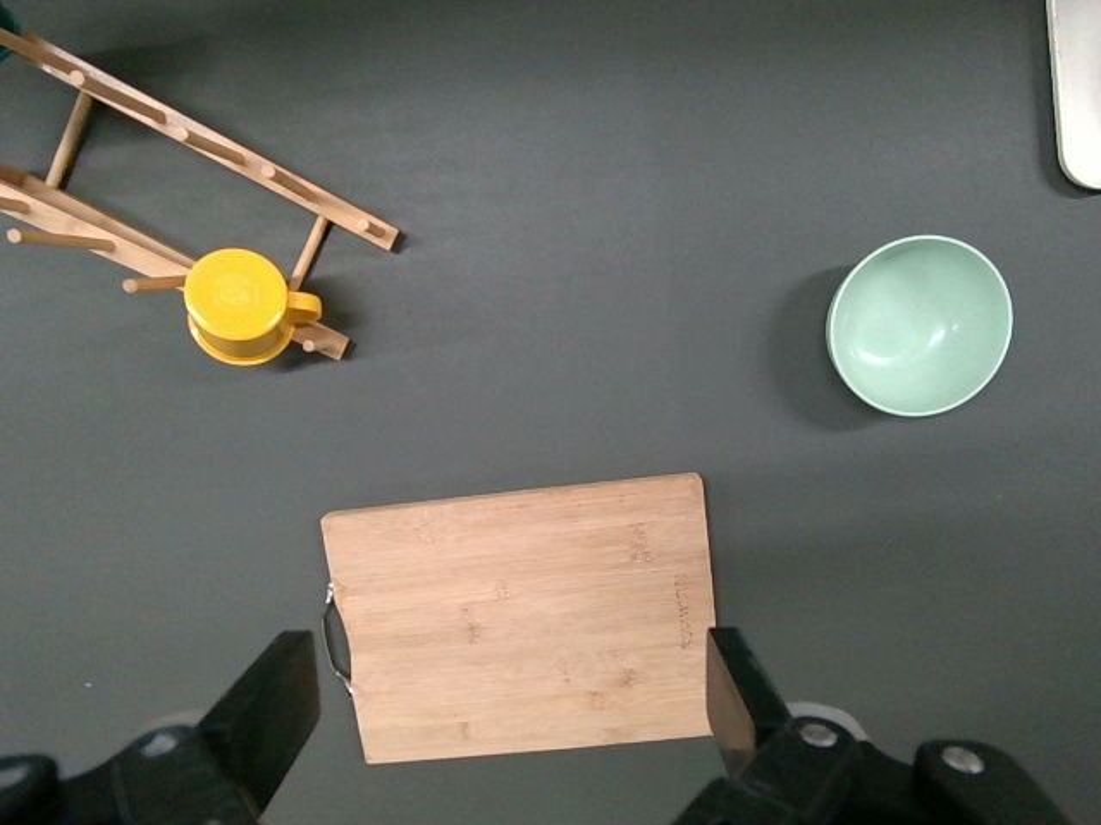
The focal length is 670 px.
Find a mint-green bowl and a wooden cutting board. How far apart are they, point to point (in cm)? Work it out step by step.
Mint-green bowl: pixel (919, 325), depth ≈ 53.7 cm
Wooden cutting board: pixel (537, 619), depth ≈ 58.3 cm
Difference across the image ≈ 40.0 cm
Depth difference = 58.3 - 53.7 = 4.6 cm
Total distance = √(difference across the image² + depth difference²) = √(40.0² + 4.6²) = 40.3 cm
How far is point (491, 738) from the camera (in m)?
0.604
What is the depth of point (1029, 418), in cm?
55.4
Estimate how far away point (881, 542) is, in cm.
57.4
